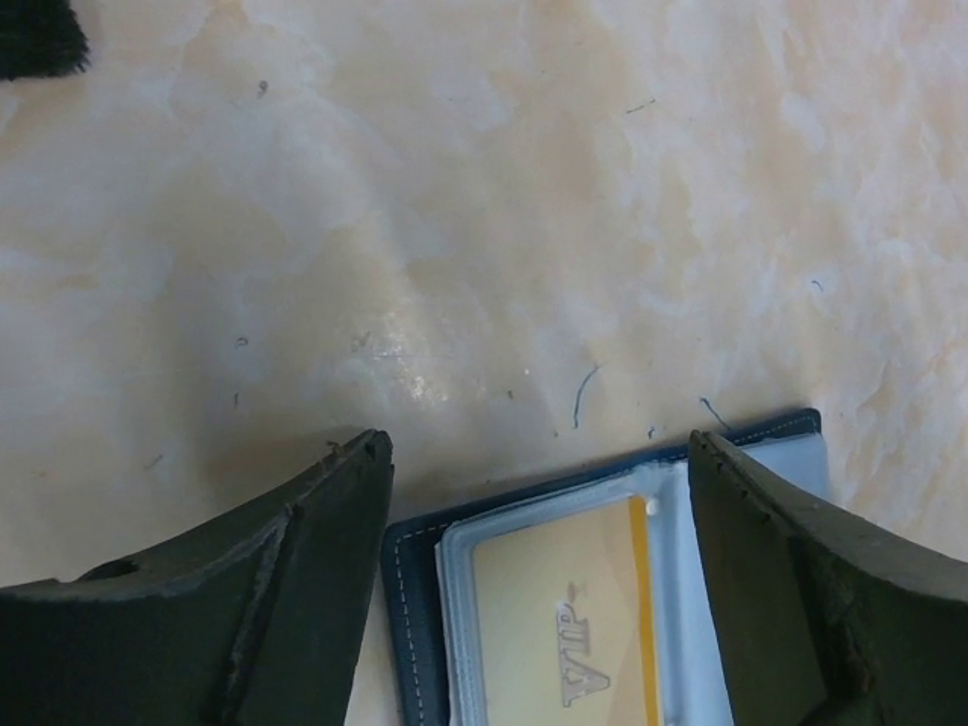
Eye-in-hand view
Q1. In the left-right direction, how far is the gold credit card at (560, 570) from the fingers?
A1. right 0.6 cm

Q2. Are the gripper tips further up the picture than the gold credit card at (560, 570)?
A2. yes

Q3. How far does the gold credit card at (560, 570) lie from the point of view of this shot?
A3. 16.8 cm

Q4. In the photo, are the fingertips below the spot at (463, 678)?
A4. no

